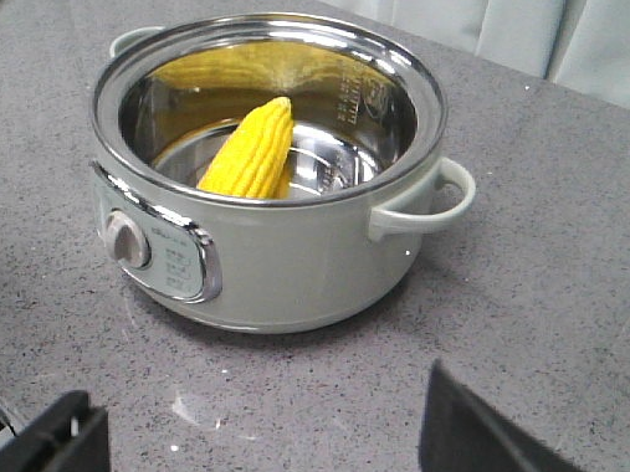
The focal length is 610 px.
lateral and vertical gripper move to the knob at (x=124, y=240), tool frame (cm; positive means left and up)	8.3, -5.0
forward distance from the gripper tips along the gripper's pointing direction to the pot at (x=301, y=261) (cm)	24.3
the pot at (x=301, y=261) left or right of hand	right
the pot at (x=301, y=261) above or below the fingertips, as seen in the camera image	above
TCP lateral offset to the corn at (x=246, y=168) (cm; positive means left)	0.7
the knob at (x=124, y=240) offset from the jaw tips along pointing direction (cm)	26.3
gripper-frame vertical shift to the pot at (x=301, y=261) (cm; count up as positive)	-5.6
